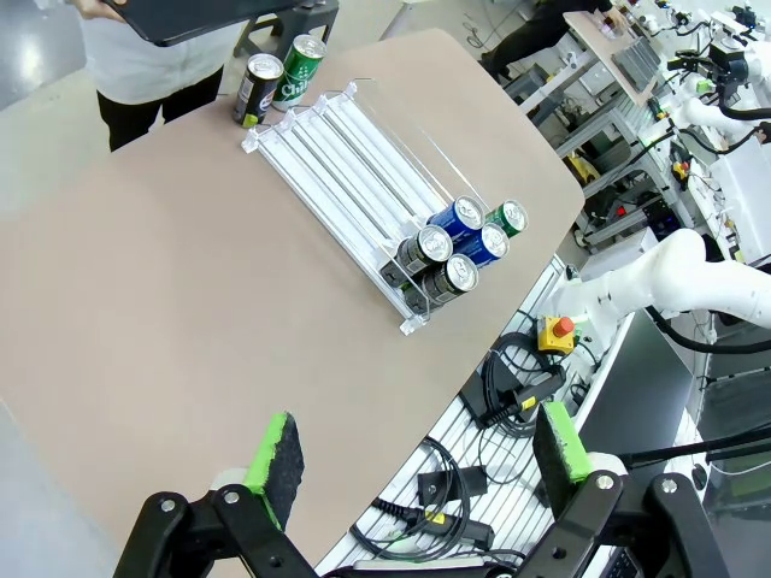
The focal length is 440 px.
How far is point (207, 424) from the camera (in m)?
0.474
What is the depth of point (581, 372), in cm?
101.6
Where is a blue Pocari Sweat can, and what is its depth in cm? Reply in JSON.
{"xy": [461, 217], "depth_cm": 57.8}
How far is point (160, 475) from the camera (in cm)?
42.7
